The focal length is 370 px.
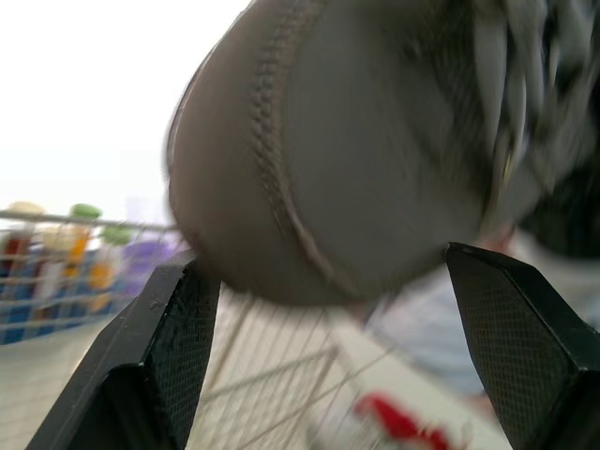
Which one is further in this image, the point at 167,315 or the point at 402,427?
the point at 402,427

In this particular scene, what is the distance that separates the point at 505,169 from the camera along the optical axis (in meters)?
0.106

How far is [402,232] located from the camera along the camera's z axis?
0.317 ft

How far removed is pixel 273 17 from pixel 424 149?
4.9 cm

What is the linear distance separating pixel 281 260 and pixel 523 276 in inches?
1.93

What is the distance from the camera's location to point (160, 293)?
2.74 inches

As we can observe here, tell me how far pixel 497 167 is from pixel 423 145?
2.6 centimetres

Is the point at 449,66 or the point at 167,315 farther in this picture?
the point at 449,66

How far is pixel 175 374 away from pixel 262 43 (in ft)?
0.212

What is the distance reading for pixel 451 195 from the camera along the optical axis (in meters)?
0.104

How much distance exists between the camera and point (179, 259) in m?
0.078

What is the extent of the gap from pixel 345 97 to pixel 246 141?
2.5 cm

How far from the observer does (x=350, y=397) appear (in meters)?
0.495

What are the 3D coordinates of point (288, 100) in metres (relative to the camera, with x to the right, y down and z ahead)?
(-0.003, -0.024, 0.071)

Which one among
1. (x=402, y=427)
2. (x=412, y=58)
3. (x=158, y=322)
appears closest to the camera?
(x=158, y=322)

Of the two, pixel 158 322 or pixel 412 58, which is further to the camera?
pixel 412 58

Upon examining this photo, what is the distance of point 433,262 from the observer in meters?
0.103

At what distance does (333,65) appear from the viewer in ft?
0.253

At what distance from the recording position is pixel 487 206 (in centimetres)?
11.0

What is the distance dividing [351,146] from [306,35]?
0.96 inches

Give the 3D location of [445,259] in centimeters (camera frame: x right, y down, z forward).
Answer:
(4.0, 1.0, 10.2)

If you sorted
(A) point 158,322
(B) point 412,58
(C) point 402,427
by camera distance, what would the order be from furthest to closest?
(C) point 402,427 → (B) point 412,58 → (A) point 158,322

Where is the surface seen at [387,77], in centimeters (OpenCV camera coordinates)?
(2.0, -3.5, 8.7)
